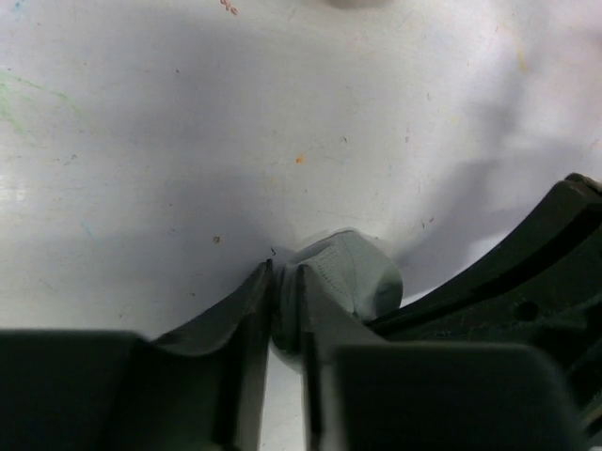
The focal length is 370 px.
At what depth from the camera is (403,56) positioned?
15.0 centimetres

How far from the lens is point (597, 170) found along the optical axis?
0.992 ft

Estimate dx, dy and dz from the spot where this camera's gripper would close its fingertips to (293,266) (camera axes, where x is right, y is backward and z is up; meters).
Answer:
(0.004, -0.004, 0.002)

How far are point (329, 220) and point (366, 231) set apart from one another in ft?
0.081

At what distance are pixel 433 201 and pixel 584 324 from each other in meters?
0.089

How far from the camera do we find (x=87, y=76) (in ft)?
0.316

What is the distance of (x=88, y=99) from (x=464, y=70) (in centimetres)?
15.9

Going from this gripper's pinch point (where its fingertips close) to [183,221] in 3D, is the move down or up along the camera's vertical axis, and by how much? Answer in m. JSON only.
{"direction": "up", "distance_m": 0.020}

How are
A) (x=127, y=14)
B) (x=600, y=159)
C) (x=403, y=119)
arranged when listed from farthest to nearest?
(x=600, y=159), (x=403, y=119), (x=127, y=14)

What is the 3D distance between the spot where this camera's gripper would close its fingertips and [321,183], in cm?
3.9

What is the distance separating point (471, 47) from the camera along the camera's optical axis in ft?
0.556

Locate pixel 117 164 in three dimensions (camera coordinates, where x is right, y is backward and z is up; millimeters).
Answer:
(-54, -108, 19)

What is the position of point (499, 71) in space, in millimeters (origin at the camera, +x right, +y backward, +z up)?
(102, -187, 80)

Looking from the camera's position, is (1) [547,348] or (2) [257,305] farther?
(1) [547,348]

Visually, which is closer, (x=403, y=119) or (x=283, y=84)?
(x=283, y=84)

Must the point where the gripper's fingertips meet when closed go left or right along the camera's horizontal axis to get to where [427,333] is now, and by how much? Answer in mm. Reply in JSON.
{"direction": "right", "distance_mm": 58}

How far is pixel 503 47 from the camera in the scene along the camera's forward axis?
0.182m

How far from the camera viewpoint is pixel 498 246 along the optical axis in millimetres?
155

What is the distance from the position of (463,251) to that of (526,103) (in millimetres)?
94

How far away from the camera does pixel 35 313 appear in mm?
111

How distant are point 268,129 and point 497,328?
11.0 centimetres

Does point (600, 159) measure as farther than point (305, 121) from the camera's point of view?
Yes

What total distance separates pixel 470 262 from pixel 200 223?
19.0cm

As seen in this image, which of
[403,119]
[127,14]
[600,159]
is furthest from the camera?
[600,159]

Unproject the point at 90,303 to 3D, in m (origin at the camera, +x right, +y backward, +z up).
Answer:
(-0.068, -0.119, -0.025)

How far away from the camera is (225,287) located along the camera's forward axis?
0.477ft

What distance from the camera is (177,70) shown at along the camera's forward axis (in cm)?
10.7
